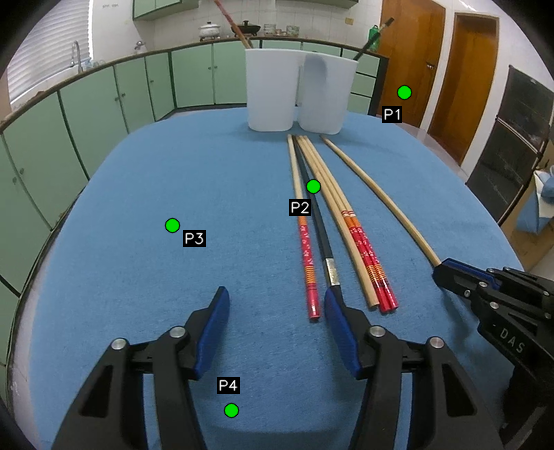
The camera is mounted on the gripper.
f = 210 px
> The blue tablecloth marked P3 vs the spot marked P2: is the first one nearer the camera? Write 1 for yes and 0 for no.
1
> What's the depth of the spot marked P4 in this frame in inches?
Around 3.1 inches.
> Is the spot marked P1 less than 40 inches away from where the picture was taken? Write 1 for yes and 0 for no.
0
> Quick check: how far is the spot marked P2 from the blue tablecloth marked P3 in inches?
Roughly 5.1 inches.
